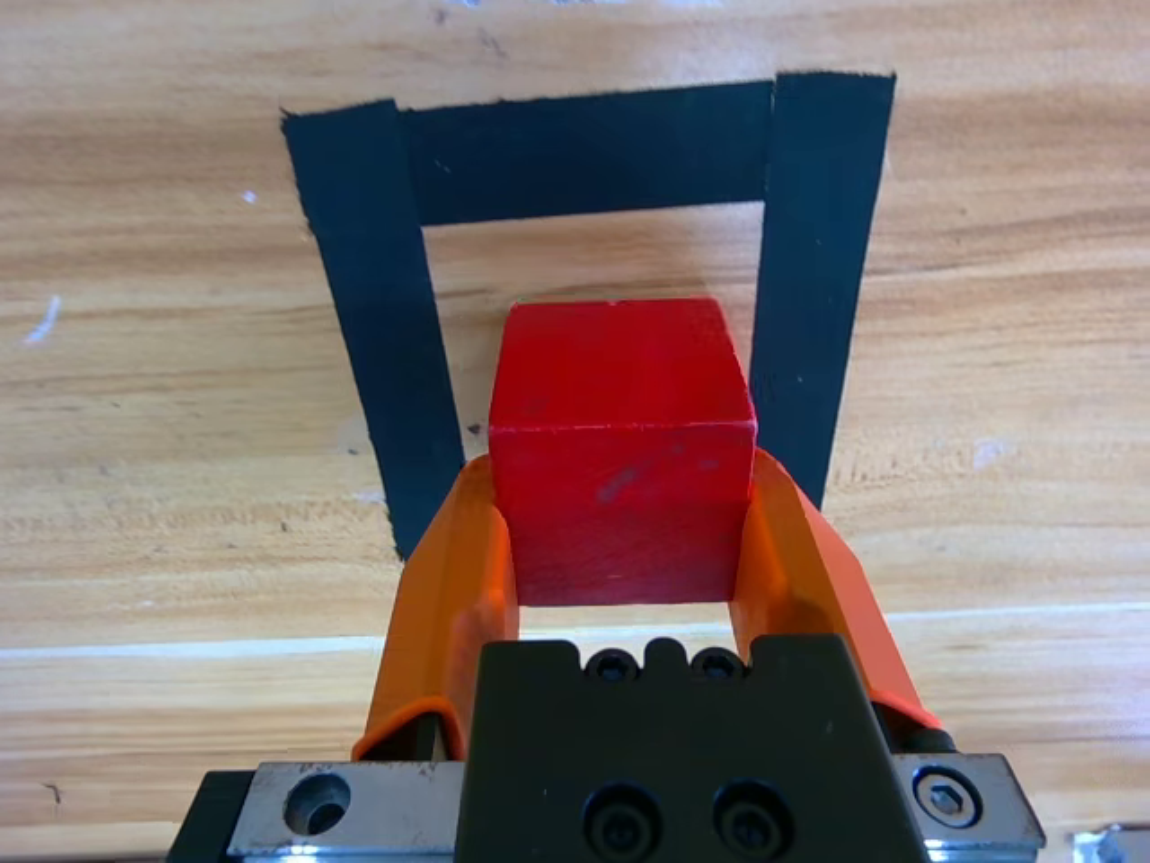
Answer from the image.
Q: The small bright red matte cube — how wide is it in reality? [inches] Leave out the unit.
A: 1.5
